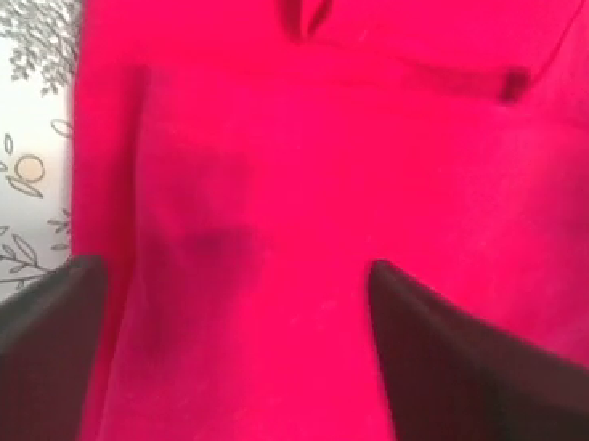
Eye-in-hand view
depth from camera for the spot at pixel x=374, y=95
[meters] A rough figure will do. 0.20 meters
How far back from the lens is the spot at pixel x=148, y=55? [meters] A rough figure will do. 0.16 meters
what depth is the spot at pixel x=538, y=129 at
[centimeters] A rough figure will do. 23 centimeters
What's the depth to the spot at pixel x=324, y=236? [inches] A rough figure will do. 8 inches
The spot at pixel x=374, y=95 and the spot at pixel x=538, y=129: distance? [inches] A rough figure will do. 3 inches
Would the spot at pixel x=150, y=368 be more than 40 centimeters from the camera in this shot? no
